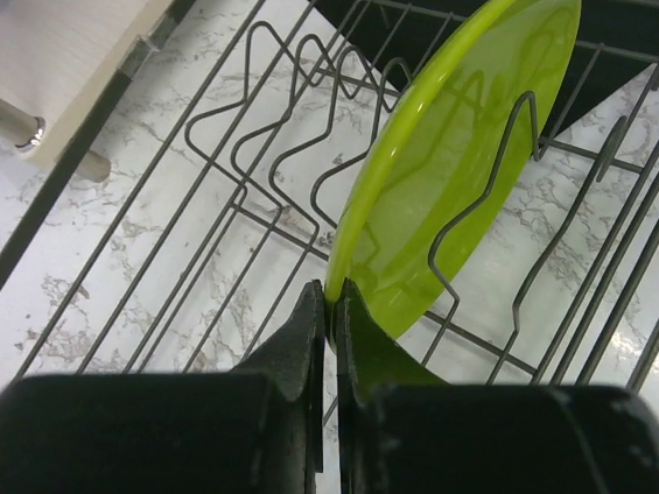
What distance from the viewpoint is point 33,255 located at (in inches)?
16.02

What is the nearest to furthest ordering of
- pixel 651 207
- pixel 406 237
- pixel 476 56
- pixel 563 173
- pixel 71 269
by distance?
1. pixel 476 56
2. pixel 406 237
3. pixel 651 207
4. pixel 563 173
5. pixel 71 269

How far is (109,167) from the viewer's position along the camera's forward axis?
401 millimetres

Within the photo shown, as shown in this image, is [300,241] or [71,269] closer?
[300,241]

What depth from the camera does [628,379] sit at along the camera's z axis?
0.21m

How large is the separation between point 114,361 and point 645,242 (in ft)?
1.11

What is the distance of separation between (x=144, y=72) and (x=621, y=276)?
0.42 metres

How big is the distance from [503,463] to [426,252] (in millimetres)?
173

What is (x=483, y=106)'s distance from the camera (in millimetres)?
174

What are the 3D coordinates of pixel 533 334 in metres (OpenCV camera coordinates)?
(0.102, 0.044, 0.228)

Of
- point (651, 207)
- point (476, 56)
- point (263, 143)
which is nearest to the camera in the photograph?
point (476, 56)

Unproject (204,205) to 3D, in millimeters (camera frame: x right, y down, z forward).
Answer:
(-93, -31, 343)

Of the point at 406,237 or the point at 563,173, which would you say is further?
the point at 563,173

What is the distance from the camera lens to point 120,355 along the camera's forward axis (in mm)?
331

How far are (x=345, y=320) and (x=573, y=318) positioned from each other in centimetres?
16.2

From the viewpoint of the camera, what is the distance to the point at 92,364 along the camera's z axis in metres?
0.34

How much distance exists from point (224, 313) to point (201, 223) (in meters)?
0.07

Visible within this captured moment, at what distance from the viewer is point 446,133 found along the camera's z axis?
0.17 metres

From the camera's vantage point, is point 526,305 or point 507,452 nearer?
point 507,452

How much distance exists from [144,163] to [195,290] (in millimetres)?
135

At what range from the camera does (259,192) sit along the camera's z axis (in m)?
0.33

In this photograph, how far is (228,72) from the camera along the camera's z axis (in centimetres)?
37.9

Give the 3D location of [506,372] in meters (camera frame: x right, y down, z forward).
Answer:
(0.088, 0.062, 0.227)
